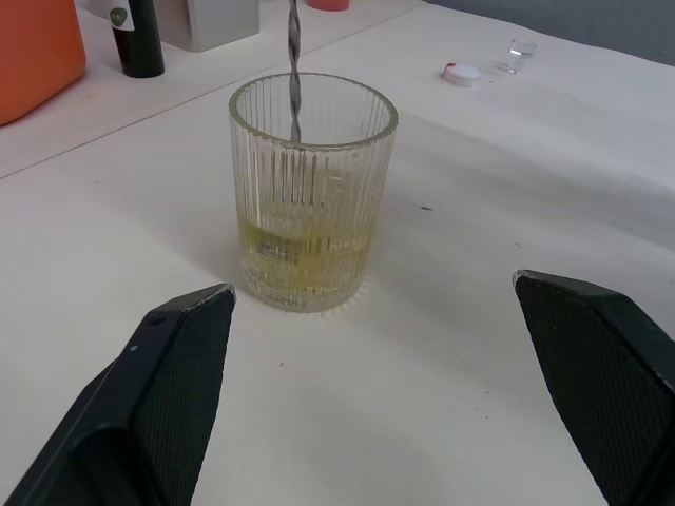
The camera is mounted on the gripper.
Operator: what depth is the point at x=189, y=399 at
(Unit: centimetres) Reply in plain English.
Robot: Depth: 7.3 centimetres.
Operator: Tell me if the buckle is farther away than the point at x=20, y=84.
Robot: I can't find the buckle in this picture.
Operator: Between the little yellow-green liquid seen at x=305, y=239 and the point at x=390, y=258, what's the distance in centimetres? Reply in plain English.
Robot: Roughly 7.8 centimetres.
